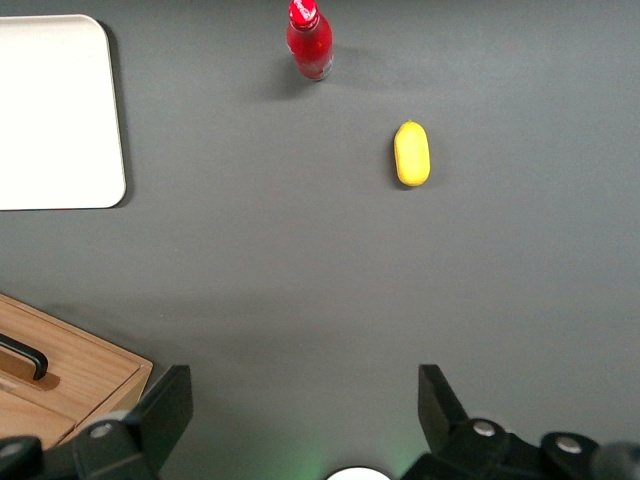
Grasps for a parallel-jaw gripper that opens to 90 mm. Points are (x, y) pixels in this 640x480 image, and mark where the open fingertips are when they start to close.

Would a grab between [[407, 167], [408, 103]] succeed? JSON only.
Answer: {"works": false, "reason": "finger_hits_object"}

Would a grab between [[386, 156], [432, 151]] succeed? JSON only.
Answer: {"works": true}

